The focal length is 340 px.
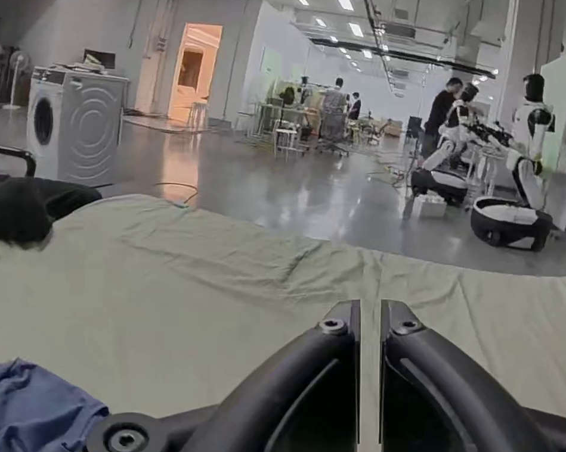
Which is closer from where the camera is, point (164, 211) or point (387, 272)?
point (387, 272)

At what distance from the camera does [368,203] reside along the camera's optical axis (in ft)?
11.370

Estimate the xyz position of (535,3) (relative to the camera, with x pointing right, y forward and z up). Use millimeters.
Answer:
(4157, 3709, 3716)

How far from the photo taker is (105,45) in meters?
5.959

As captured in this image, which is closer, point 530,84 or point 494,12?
point 530,84

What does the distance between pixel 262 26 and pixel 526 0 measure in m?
5.201

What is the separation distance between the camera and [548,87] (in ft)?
9.874

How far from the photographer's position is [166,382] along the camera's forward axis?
441 mm

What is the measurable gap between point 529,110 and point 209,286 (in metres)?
2.733

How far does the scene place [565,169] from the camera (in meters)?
2.679

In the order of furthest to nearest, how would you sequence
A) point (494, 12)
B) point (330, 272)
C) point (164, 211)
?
1. point (494, 12)
2. point (164, 211)
3. point (330, 272)

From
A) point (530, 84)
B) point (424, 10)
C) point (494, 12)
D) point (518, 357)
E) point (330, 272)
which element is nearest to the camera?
point (518, 357)

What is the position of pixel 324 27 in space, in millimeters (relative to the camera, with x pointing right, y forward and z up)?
(758, 6668, 4409)

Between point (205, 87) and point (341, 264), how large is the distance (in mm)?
6948

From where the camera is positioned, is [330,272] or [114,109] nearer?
[330,272]

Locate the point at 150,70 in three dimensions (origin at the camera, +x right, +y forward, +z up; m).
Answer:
(-2.968, 6.461, 3.078)

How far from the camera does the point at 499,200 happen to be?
2.530 meters

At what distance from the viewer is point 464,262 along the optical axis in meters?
2.161

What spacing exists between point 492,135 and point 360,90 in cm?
484.6

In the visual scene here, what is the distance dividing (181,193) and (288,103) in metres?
3.581

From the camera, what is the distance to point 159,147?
4500 millimetres

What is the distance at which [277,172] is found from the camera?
424.1 cm

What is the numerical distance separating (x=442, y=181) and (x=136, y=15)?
6.837 meters
